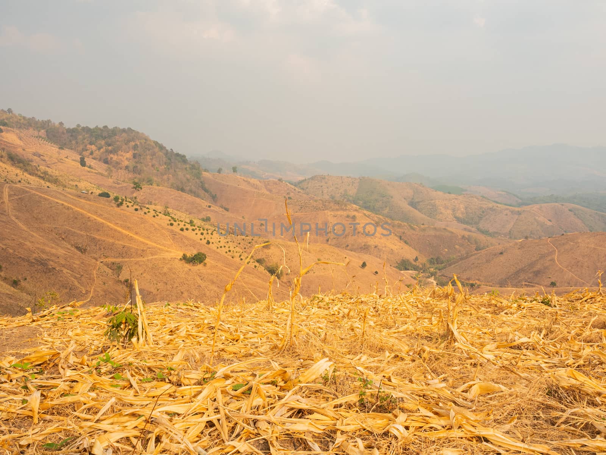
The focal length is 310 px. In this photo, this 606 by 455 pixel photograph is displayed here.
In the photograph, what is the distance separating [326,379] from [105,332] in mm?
2269

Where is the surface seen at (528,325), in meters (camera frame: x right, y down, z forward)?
(2.72, 1.19, 3.79)

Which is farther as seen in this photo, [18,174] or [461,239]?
[461,239]

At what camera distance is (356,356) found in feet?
9.24

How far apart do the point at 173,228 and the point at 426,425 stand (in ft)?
126

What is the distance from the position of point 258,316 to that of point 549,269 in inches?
2072

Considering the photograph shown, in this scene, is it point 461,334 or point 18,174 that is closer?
point 461,334

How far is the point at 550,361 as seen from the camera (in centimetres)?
274

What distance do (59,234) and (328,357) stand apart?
3402 centimetres

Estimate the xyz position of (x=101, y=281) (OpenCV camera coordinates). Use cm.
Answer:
(-1548, 417, 2411)

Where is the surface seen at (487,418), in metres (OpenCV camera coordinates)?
(1.12, 1.16, 1.90)

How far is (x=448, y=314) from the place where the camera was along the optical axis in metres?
3.23

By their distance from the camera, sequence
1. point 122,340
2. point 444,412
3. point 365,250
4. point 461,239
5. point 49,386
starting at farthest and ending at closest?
point 461,239 > point 365,250 > point 122,340 > point 49,386 > point 444,412

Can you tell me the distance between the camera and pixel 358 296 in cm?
544

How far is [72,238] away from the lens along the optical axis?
93.7ft

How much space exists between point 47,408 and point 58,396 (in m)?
0.11

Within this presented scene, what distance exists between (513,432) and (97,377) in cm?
273

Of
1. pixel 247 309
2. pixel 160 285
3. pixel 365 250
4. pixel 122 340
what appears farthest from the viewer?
pixel 365 250

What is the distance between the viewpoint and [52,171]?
4981cm

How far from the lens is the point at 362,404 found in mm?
2061

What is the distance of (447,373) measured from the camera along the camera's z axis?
2.58 meters

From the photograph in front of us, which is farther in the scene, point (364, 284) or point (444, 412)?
point (364, 284)

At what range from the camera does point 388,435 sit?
5.84 feet
